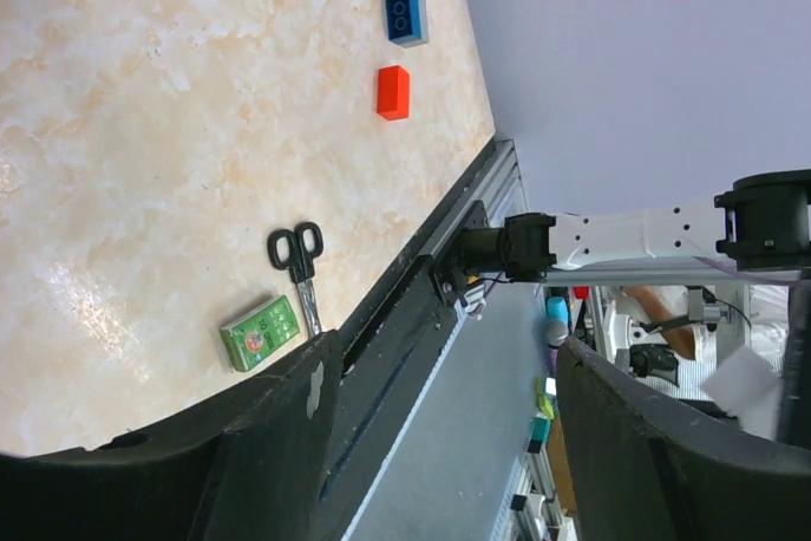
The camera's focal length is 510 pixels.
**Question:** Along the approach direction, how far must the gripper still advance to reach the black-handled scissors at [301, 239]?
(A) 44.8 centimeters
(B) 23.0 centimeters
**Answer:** B

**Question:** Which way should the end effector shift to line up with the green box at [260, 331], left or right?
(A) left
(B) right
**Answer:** A

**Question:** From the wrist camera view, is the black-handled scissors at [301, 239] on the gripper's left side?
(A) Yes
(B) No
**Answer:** A

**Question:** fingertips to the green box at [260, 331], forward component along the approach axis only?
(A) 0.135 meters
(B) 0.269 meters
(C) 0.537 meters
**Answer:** A

